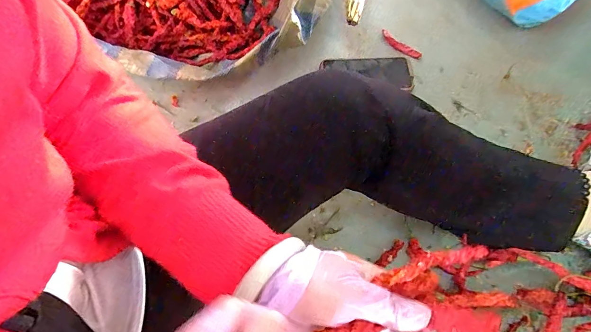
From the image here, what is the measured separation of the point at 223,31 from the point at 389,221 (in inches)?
17.75

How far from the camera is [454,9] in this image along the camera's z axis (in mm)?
736

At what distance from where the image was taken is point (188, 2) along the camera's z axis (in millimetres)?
630

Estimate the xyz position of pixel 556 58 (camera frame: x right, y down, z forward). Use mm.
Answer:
(462, -191, 609)

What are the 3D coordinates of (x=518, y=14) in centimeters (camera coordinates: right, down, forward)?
(40.5, -27.5, 62.4)

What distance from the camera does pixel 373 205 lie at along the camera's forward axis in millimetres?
492

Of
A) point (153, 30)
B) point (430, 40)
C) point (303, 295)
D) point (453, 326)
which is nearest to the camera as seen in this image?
point (303, 295)

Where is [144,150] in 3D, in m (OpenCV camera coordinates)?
(-0.116, -0.012, 0.264)

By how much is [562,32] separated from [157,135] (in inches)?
28.81

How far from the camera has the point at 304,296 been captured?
0.218 metres

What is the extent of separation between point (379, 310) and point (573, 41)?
0.681m

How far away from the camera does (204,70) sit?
0.576 m

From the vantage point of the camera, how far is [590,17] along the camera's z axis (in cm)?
63.4

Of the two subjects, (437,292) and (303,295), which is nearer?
(303,295)

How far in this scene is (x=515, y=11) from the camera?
642 millimetres

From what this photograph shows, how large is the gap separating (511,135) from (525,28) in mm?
243

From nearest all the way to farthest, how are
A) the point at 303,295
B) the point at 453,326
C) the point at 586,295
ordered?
the point at 303,295
the point at 453,326
the point at 586,295

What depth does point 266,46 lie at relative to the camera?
0.564 metres

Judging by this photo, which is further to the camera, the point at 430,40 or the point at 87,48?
the point at 430,40

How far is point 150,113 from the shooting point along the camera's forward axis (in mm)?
297

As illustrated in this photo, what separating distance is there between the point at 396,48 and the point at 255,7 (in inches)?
11.04

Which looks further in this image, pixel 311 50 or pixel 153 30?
pixel 311 50

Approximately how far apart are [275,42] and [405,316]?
0.460m
